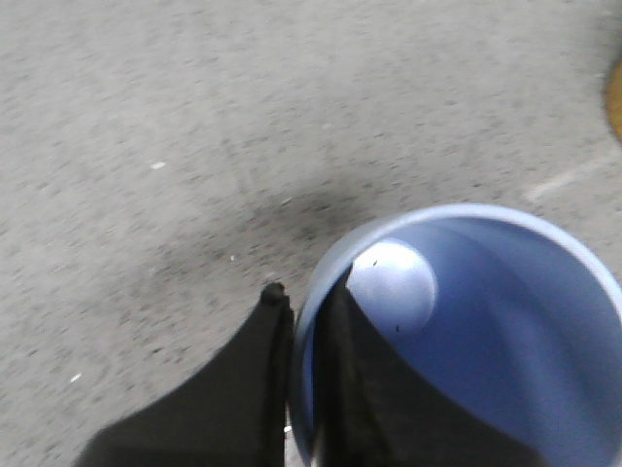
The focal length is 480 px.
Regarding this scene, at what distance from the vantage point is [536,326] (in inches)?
5.52

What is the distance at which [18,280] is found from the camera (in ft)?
0.853

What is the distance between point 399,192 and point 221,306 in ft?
0.384

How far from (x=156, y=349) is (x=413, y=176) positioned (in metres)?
0.168

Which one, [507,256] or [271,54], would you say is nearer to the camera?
[507,256]

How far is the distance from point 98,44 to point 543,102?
26.3 centimetres

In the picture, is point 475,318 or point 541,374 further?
point 475,318

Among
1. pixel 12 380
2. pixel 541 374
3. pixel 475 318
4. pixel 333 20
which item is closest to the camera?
pixel 541 374

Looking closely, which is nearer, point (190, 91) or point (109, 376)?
point (109, 376)

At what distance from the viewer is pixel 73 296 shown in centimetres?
25.8

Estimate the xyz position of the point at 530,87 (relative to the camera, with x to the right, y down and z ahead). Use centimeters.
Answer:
(12.7, -7.2, 27.9)

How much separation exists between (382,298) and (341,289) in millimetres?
86

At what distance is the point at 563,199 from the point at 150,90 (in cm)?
24.3

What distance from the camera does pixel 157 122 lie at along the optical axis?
0.906 ft

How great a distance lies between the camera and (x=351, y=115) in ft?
0.908

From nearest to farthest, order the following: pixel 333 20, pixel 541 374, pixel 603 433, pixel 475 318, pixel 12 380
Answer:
pixel 603 433
pixel 541 374
pixel 475 318
pixel 12 380
pixel 333 20

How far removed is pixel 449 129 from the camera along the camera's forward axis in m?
0.275

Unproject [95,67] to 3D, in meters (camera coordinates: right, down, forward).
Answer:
(-0.127, -0.085, 0.283)

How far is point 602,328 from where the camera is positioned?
11.7cm

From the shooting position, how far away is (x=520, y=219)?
11.5 centimetres

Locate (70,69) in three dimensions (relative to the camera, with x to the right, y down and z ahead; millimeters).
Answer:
(-142, -84, 282)

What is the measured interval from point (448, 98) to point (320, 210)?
3.93 inches

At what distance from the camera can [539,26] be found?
0.938 feet
